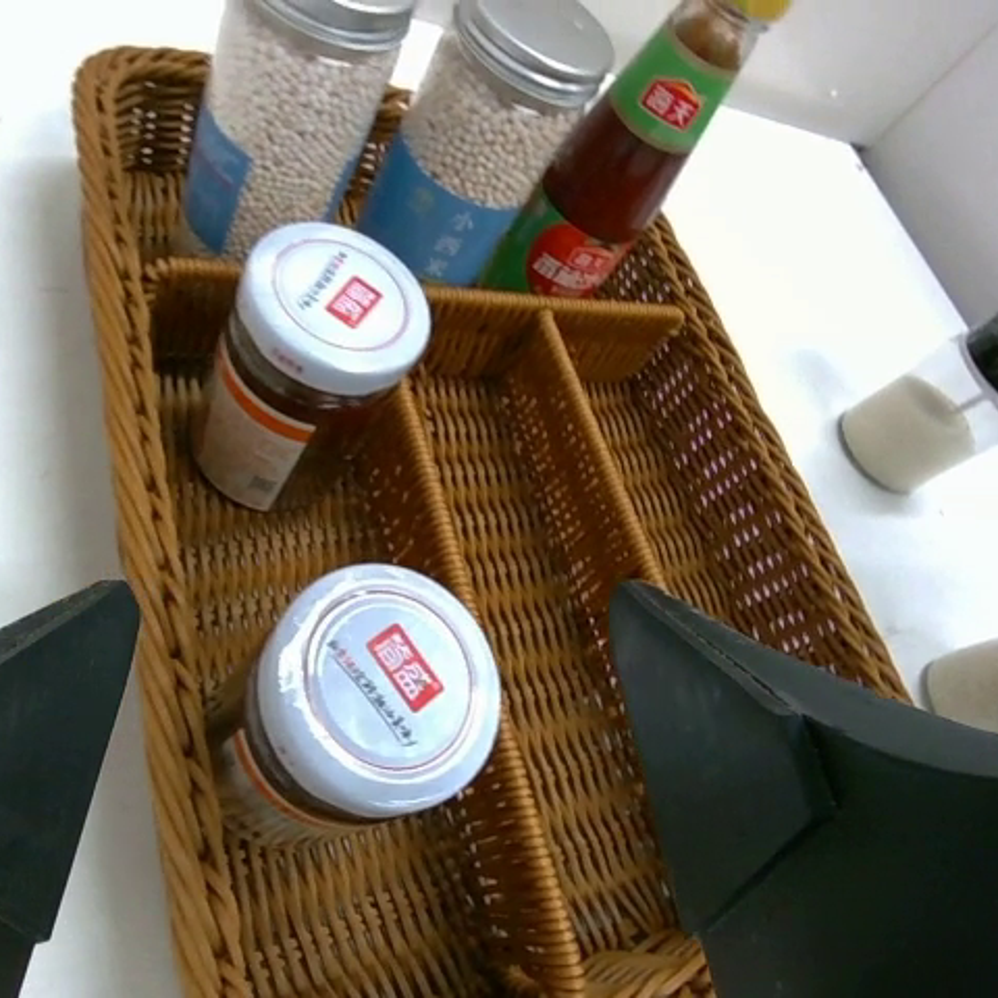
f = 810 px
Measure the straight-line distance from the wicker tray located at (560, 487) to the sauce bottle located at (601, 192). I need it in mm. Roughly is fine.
Approx. 123 mm

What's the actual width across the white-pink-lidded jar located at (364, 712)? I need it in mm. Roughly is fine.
Approx. 77 mm

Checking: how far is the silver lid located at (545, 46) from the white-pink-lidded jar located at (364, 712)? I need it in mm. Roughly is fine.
Approx. 223 mm

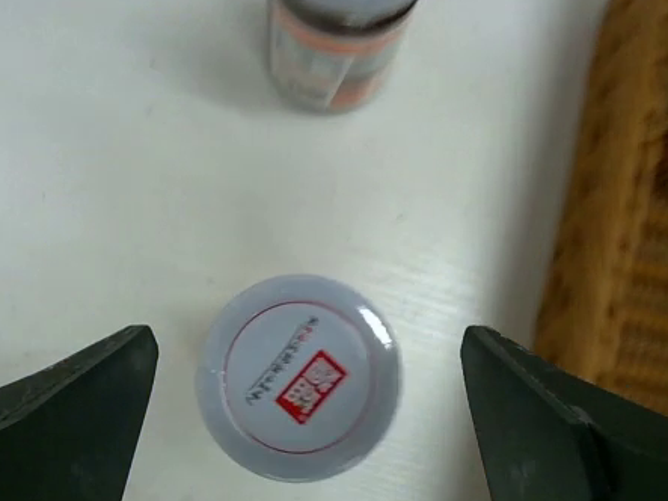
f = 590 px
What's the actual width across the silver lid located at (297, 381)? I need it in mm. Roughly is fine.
Approx. 60 mm

